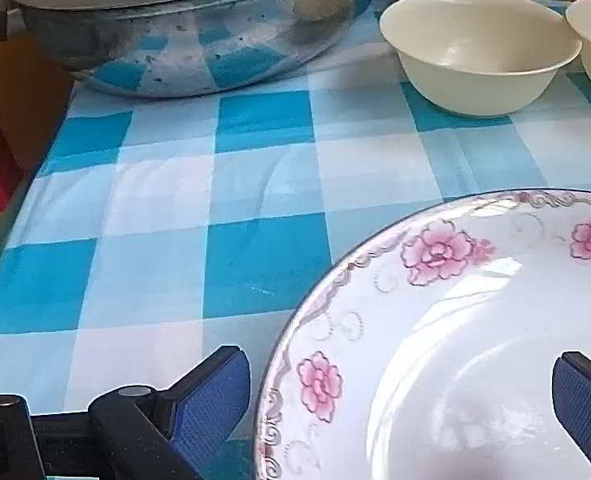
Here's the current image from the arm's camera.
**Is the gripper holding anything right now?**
No, its fingers are open and nothing is held between them.

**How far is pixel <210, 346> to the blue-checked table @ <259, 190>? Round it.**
0.09 m

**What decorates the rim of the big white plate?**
Pink flowers and scrolls

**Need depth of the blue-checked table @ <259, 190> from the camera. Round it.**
0.30 m

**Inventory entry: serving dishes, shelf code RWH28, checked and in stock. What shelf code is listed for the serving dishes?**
The shelf code listed for the serving dishes is RWH28.

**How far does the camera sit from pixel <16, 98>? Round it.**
0.64 m

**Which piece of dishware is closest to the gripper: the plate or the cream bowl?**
Plate

